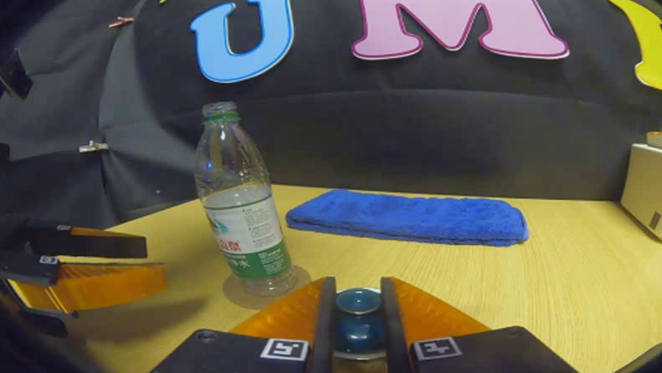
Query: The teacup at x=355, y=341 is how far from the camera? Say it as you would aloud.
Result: one hundred six millimetres
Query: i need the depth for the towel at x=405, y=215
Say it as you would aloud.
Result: four hundred twenty-nine millimetres
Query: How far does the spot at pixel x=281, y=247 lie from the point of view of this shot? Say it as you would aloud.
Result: two hundred forty-five millimetres
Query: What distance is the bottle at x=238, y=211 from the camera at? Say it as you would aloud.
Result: two hundred ten millimetres
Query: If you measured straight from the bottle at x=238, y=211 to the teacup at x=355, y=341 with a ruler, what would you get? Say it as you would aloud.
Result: one hundred forty-eight millimetres
